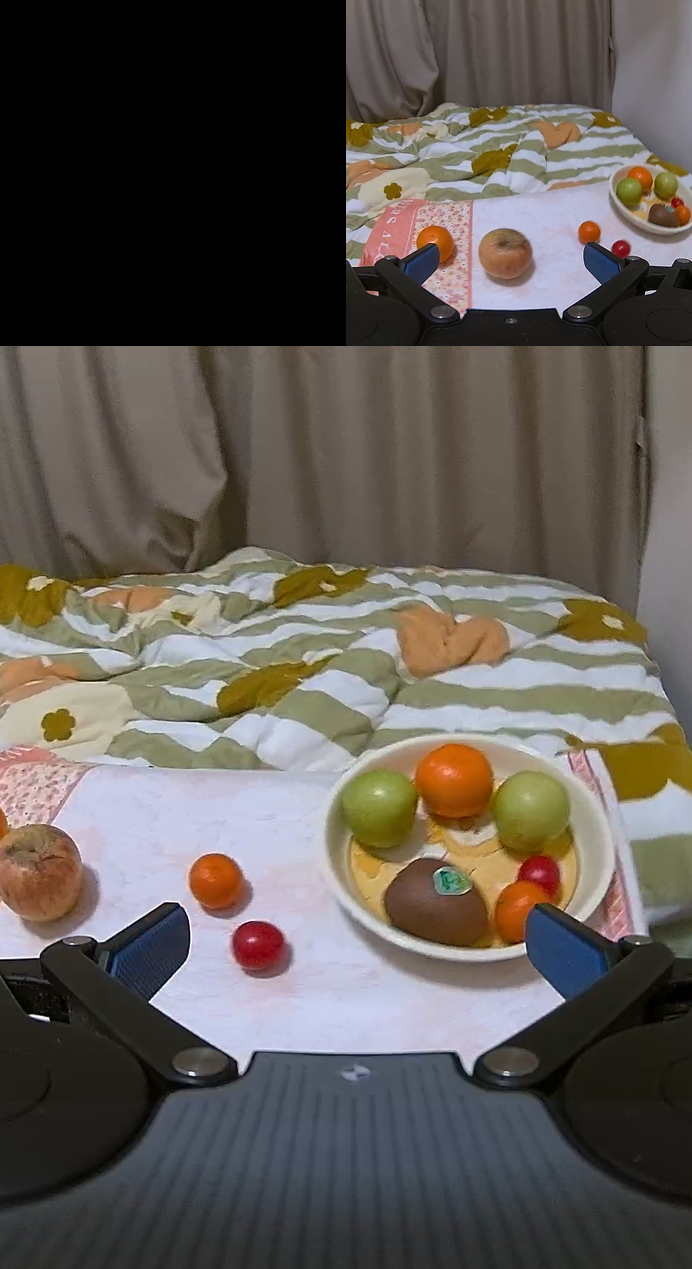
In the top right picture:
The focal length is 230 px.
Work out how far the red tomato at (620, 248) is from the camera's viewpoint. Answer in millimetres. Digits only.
312
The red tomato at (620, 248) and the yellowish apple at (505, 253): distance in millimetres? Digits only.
176
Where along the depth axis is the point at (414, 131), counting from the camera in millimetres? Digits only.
1044
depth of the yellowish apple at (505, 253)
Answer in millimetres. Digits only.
272
